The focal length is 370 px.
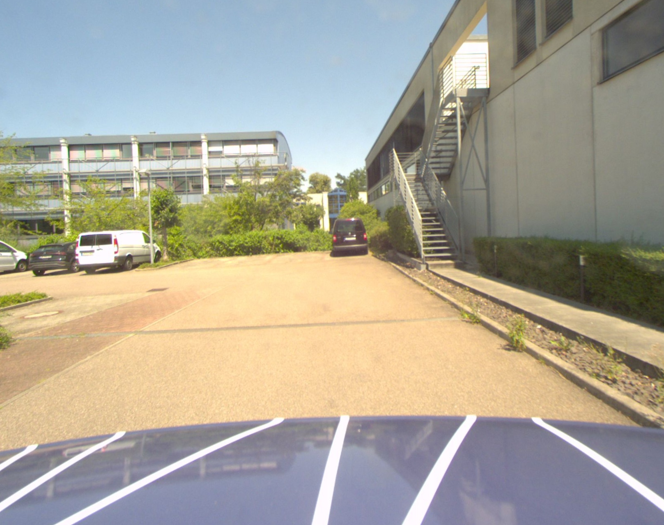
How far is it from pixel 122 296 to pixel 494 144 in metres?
11.9

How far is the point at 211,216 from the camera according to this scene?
2347cm

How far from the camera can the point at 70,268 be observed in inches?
707

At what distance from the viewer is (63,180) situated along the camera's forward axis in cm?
3237

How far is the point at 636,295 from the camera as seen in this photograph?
441cm

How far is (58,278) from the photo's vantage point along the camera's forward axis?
17.4 m

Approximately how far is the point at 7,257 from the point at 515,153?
2408 centimetres

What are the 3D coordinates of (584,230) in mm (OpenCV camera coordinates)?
(4874, -632, 6991)

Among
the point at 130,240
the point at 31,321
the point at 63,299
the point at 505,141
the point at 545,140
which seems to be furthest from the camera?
the point at 130,240

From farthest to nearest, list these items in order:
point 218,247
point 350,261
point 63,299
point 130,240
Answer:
point 218,247 > point 130,240 > point 350,261 > point 63,299

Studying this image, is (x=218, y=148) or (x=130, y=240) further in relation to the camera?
(x=218, y=148)

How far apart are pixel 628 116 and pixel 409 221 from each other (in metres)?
6.85

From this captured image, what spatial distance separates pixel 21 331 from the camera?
25.0 feet

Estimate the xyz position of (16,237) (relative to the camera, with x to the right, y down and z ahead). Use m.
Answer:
(-22.48, -1.93, 27.53)

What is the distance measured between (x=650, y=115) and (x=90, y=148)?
38454mm

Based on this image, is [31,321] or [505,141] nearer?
[31,321]

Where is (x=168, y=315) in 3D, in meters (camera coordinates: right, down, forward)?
(-3.46, 1.09, 8.24)

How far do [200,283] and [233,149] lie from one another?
22.9 meters

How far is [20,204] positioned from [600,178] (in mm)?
35722

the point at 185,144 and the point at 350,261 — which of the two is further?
the point at 185,144

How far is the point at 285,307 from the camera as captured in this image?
8308 mm

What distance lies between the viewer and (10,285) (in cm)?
1584

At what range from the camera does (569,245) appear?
746 centimetres
